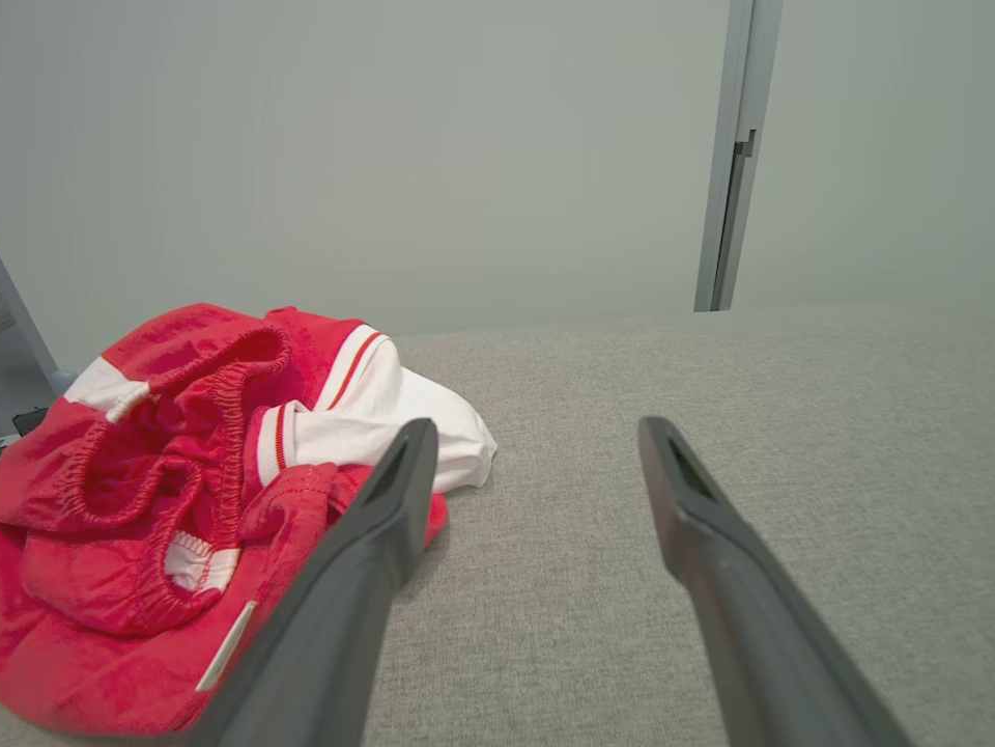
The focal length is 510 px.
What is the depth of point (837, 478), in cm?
27.0
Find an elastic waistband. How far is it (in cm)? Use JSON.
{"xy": [231, 416], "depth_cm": 22.9}
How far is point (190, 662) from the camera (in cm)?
17.8
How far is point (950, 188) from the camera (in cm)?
75.4
